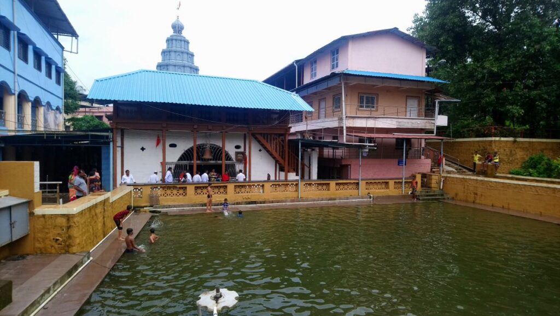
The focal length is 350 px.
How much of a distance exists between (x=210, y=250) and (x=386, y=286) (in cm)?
538

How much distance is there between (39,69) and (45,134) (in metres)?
10.1

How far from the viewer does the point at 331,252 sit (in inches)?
428

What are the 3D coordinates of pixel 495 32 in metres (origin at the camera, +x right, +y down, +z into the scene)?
(16.63, -9.70, 27.05)

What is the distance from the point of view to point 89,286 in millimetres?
7887

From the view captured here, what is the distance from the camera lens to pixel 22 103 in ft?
68.9

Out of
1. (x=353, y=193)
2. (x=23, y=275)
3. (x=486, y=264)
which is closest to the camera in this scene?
(x=23, y=275)

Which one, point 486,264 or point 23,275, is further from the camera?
point 486,264

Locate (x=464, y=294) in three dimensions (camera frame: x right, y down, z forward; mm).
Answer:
(4277, 3162, 8109)

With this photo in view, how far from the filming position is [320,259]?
1028 cm

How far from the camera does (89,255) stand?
377 inches

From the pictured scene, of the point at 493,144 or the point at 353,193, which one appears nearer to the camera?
the point at 353,193

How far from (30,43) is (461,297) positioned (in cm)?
2490

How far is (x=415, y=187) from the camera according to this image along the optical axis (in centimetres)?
2141

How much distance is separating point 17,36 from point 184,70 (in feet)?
203

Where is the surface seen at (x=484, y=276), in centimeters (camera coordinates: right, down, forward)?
(536, 311, 916)

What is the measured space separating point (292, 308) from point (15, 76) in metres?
20.1

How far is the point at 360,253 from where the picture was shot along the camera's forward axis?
35.5ft

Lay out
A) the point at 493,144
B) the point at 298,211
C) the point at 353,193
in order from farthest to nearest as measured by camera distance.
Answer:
the point at 493,144
the point at 353,193
the point at 298,211

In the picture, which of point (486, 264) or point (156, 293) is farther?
point (486, 264)

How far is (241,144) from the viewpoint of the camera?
21250mm

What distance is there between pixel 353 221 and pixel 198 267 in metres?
7.80

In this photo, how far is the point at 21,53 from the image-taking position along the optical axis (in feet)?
65.7
